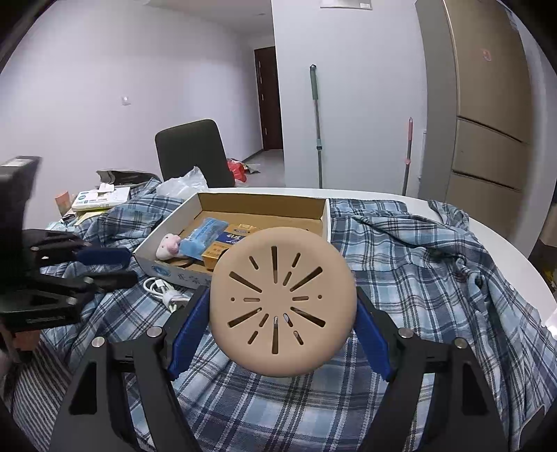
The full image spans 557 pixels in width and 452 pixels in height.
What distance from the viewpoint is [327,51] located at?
92.8cm

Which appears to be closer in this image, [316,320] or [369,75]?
[316,320]

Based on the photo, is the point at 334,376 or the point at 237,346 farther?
the point at 334,376

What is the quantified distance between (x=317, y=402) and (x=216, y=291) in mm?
125

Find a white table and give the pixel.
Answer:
(510, 260)

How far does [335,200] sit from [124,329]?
1.369ft

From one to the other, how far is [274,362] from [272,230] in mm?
69

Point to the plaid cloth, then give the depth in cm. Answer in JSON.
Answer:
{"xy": [417, 264], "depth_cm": 23.7}

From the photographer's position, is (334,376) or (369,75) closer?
(334,376)

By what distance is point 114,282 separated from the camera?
0.437 ft

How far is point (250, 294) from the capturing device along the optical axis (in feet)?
0.342

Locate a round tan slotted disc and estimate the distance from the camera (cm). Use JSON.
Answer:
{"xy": [283, 323], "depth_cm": 9.6}

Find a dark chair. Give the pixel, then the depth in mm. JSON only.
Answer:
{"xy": [191, 153], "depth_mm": 987}

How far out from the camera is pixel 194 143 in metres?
0.969

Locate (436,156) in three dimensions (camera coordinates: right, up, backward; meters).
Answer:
(0.858, 0.410, -0.862)

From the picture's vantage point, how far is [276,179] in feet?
8.992

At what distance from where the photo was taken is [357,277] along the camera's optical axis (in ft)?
0.800

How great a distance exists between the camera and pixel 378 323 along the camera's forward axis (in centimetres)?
7.9

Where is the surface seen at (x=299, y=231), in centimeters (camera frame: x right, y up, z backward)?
(1.2, 0.1, -11.5)

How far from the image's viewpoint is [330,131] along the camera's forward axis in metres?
1.220

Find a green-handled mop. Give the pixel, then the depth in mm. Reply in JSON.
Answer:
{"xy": [318, 126], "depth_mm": 1214}

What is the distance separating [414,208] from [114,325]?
55.2 cm
